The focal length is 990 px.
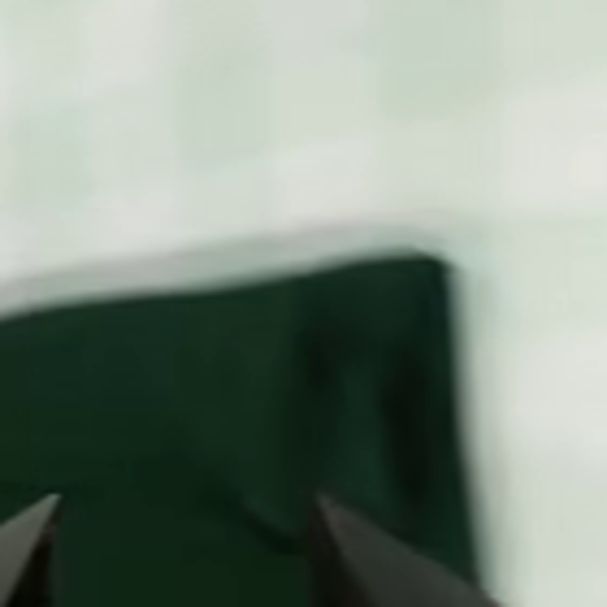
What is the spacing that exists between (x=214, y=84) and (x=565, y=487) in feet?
0.605

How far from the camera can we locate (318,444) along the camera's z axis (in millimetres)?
346

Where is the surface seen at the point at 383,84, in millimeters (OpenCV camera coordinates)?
(26, -73, 340)

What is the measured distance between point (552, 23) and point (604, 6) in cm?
1.5

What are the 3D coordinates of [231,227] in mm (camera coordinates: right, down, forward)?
(-26, -28, 367)

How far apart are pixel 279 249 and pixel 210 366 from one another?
0.049 m

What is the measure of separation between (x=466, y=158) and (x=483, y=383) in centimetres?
7.4

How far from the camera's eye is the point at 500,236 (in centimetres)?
32.9

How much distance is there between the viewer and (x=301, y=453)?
13.66 inches

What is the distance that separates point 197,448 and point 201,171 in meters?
0.103

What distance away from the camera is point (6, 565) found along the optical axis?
15.1cm

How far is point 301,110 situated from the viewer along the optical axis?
35.3cm

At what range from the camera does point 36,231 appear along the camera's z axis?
1.322ft

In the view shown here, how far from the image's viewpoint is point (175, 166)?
0.375 m

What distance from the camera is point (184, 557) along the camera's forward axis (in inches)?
14.35

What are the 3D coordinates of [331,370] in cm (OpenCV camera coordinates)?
(1.0, 2.3, 34.6)

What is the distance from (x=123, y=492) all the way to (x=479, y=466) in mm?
133

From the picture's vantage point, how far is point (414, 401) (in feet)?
1.118
